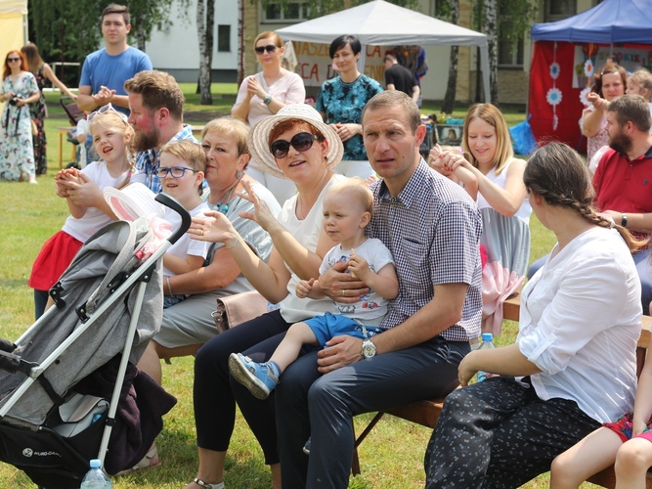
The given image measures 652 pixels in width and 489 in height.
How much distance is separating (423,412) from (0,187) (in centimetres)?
1210

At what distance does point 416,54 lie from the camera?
68.8 ft

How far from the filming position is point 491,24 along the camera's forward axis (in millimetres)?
27148

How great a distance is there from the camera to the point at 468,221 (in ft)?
11.2

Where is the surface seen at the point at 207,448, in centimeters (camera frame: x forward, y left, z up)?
(385, 50, -86)

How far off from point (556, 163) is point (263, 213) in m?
1.31

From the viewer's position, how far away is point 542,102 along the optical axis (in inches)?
777

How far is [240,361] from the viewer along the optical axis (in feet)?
10.9

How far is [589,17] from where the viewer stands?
58.3ft

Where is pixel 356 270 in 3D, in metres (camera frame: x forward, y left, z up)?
(3.37, -0.11, -0.10)

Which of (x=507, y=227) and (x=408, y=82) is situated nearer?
(x=507, y=227)

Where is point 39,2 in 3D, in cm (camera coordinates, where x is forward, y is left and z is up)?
(3641, 1148, 970)

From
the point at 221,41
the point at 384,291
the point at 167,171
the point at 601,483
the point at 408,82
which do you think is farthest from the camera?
the point at 221,41

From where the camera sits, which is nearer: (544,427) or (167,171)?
(544,427)

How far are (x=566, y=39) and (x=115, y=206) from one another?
15128 millimetres

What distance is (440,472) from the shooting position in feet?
9.37

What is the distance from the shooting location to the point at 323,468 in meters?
3.10

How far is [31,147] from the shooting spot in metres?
14.8

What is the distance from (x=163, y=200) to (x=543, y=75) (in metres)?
17.4

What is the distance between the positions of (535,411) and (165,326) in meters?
1.85

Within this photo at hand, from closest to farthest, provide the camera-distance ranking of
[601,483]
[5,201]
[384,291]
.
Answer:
1. [601,483]
2. [384,291]
3. [5,201]

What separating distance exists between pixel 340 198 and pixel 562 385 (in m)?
1.10

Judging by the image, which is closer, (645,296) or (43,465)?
(43,465)
